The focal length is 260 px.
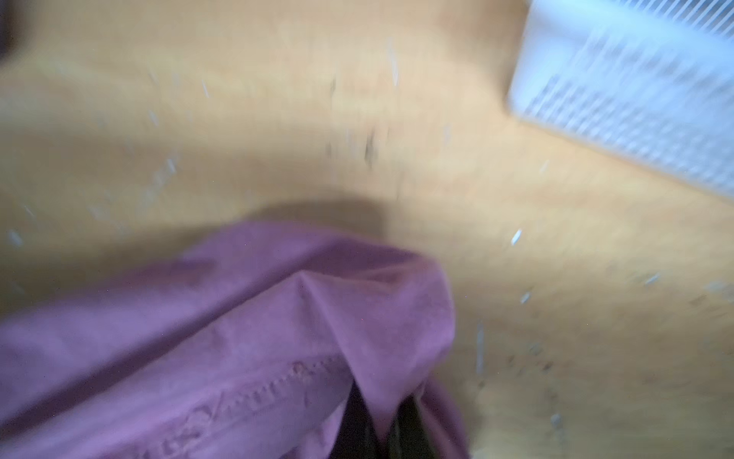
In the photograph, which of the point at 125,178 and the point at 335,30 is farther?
the point at 335,30

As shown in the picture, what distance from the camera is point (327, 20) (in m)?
0.28

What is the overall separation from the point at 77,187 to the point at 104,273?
0.08m

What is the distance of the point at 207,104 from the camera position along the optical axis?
0.23 metres

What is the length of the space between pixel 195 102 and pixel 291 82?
0.09 meters

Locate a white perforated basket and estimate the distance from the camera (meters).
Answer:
(635, 87), 0.173 meters

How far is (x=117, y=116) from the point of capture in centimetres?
22.7

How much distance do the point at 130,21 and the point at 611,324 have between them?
1.666ft

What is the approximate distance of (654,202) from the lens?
226mm

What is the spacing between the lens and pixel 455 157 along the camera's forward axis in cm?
23.0

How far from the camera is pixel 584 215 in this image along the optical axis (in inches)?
8.59

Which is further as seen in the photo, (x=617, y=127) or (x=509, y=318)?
(x=617, y=127)

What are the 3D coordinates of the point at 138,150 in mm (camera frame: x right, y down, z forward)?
(-195, -61, 216)

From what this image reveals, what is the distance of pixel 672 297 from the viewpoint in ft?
0.65

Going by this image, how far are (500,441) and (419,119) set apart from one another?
9.39 inches

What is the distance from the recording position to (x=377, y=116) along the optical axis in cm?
24.0

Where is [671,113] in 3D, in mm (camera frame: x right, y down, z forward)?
(213, -75, 180)

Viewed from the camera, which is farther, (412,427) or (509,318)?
(509,318)
